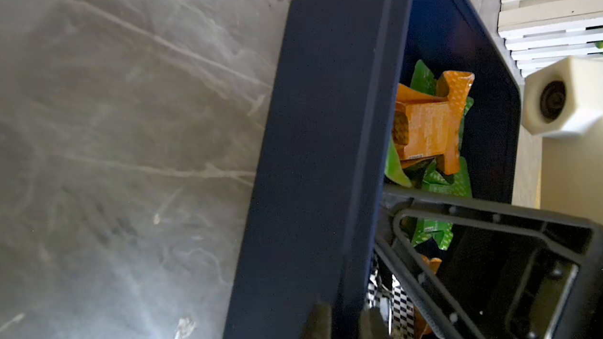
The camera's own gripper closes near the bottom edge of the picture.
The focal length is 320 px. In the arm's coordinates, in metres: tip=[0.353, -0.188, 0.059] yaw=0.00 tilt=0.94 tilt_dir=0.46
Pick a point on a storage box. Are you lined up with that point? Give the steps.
Storage box: at (325, 113)
Spot straight below the gripper: (287, 295)
Offset right in the image ≈ 0.017 m
Offset up in the image ≈ 0.058 m
Image right, in the arm's axes = (cos(yaw), sin(yaw)) = (cos(0.00), sin(0.00)) = (1.000, 0.000)
Image up, in the arm's axes = (-sin(yaw), cos(yaw)) = (0.000, 1.000)
Move = offset right × image right + offset up × image up = 0.017 × (1.000, 0.000) + 0.058 × (0.000, 1.000) = (0.017, 0.058) m
New position = tip + move = (0.353, -0.188) + (0.017, 0.058) = (0.370, -0.130) m
Distance to move = √(0.017² + 0.058²) = 0.060 m
Lined up (within 0.02 m)? 0.060 ≥ 0.02, so no
